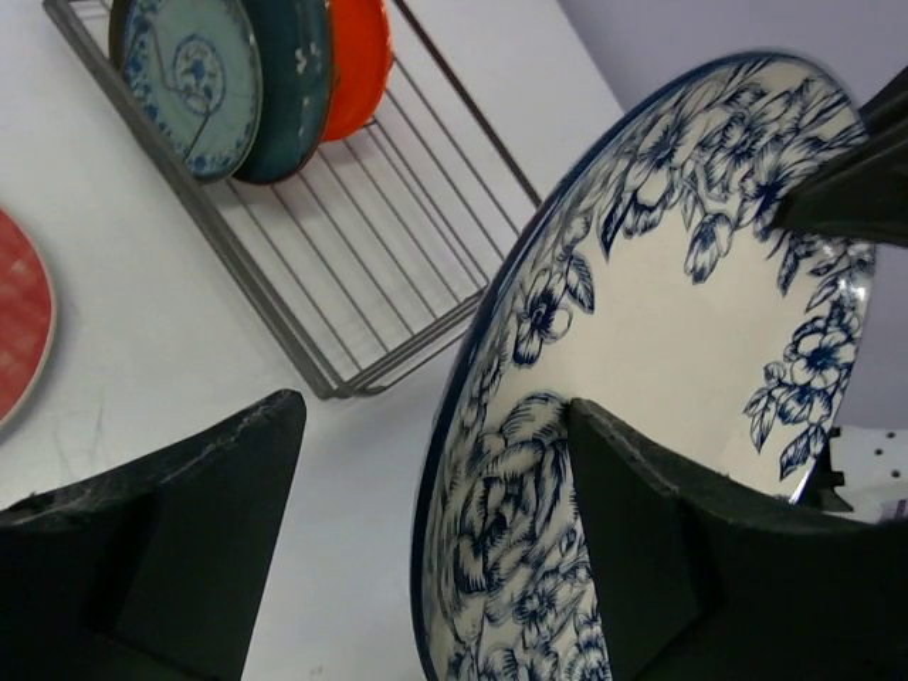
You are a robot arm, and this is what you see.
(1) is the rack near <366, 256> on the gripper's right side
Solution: No.
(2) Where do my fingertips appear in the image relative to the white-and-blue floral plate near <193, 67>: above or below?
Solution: The fingertips appear below the white-and-blue floral plate near <193, 67> in the image.
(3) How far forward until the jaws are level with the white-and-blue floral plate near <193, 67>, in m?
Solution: About 0.308 m along the axis.
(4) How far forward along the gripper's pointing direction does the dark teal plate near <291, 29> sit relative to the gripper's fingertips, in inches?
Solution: Roughly 11.3 in.
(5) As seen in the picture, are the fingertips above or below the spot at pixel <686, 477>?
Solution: In the picture, the fingertips are above the spot at pixel <686, 477>.
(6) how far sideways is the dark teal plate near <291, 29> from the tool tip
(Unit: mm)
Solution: Roughly 97 mm left for the dark teal plate near <291, 29>.
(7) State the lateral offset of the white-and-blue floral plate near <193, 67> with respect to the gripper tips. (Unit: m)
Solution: 0.177 m left to line up with the white-and-blue floral plate near <193, 67>.
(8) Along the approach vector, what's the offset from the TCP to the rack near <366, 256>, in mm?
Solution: Around 300 mm to go.
